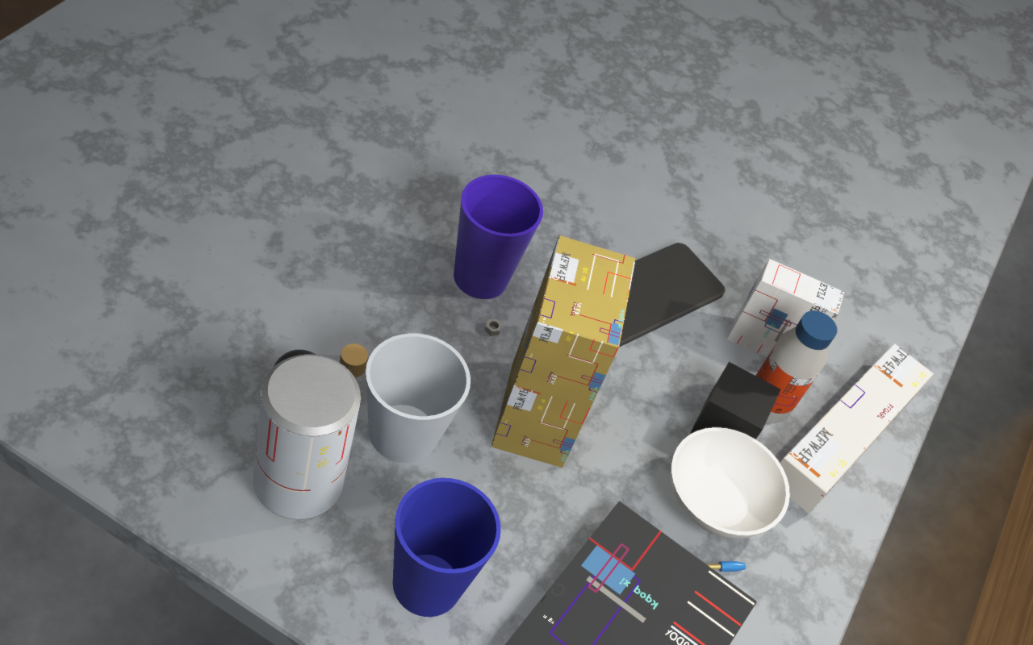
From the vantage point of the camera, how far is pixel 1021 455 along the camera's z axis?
210.3 cm

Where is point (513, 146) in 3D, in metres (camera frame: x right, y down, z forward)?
(-0.003, -0.172, 1.181)

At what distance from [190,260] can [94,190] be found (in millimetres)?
109

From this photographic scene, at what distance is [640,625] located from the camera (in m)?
0.87

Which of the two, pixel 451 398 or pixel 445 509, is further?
pixel 451 398

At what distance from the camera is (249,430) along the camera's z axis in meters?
0.92

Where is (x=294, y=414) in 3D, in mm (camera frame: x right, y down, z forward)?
(-146, 60, 798)

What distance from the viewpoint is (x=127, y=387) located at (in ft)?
3.03

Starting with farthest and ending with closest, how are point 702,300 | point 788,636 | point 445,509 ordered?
point 702,300 > point 788,636 > point 445,509

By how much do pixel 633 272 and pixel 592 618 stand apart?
0.35m

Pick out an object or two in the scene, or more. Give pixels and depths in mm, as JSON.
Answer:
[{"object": "block", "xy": [738, 402], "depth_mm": 981}, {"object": "cap", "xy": [354, 359], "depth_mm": 965}]

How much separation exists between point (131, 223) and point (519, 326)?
0.34 metres

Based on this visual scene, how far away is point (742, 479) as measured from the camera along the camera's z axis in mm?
987

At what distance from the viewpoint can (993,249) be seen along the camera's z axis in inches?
48.83

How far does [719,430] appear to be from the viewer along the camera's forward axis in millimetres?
978

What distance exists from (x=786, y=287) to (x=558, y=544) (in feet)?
0.97

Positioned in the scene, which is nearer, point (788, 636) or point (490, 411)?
point (788, 636)

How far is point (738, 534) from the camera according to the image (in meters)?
0.92
